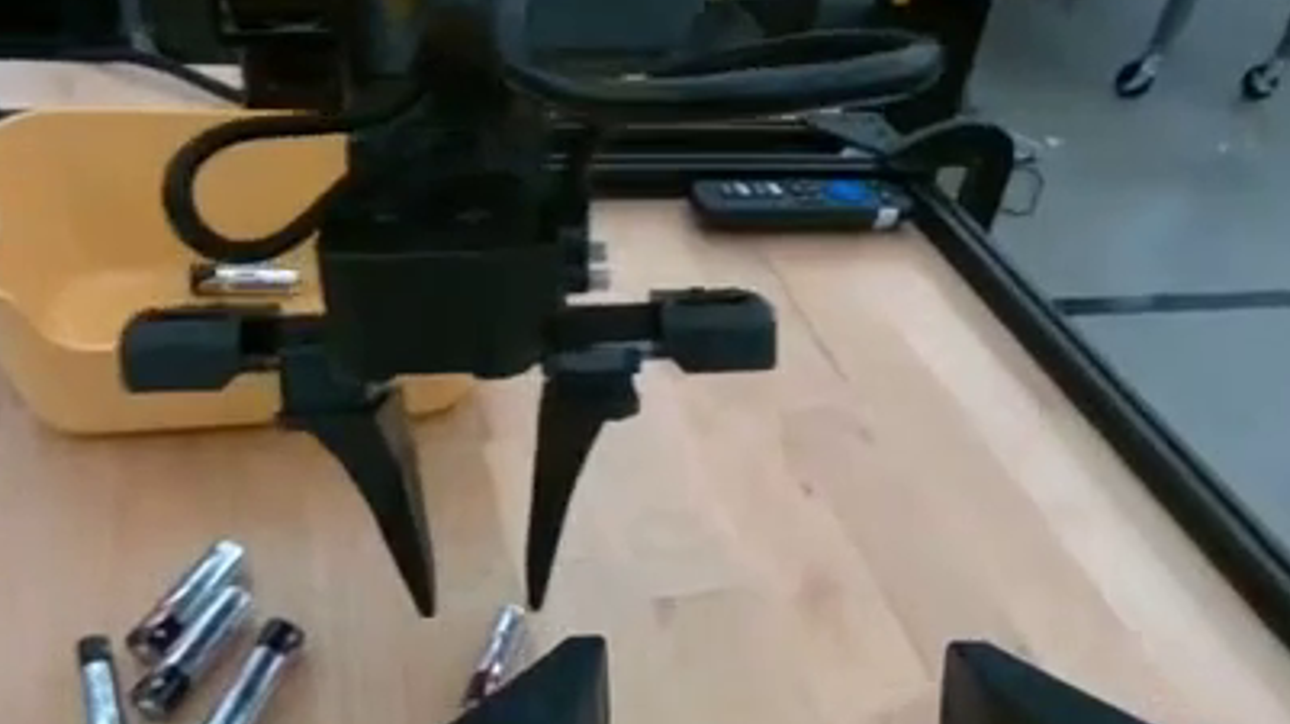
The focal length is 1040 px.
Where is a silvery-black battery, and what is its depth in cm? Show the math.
Position in the image: (217, 571)
Edges: (134, 651), (240, 548)
Span in the image = √((240 − 134)² + (651 − 548)²) = 148 px
Real span ≈ 4.9 cm
Distance from the camera = focal length × real span ÷ span in the image = 1040 × 4.9 ÷ 148 = 34.4 cm
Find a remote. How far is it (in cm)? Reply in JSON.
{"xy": [738, 204], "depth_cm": 60.0}
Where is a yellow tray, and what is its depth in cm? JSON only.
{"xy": [59, 259], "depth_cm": 45.8}
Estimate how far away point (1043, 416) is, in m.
0.52
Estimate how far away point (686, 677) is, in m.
0.37
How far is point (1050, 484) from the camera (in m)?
0.48
